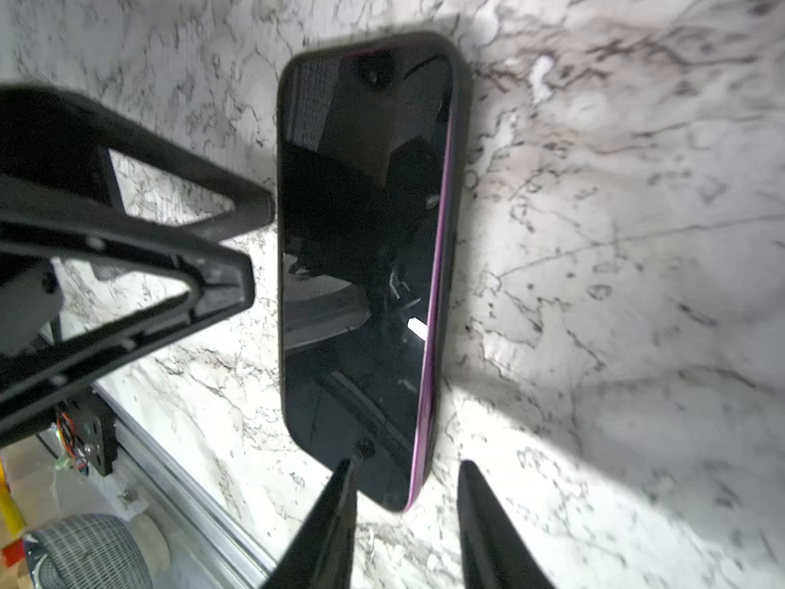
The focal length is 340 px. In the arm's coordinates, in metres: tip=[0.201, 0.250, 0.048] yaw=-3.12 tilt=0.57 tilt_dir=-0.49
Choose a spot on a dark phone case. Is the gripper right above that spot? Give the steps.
Dark phone case: at (430, 38)
Going straight down, the gripper lands at: (451, 416)
Error right in the picture ≈ -0.003 m
Error up in the picture ≈ 0.112 m
Picture right, in the arm's axes = (cos(yaw), sin(yaw)) = (cos(-3.12), sin(-3.12)) = (-1.000, -0.022)
Picture up, in the arm's axes = (-sin(yaw), cos(yaw)) = (0.022, -1.000)
Move = error right · picture right + error up · picture up = -0.003 · (-1.000, -0.022) + 0.112 · (0.022, -1.000) = (0.005, -0.112) m
Goal = tip + move = (0.201, 0.250) + (0.005, -0.112) = (0.206, 0.138) m
Length of the move = √(0.005² + (-0.112)²) = 0.112 m
Lined up (within 0.02 m)? 0.112 ≥ 0.02, so no
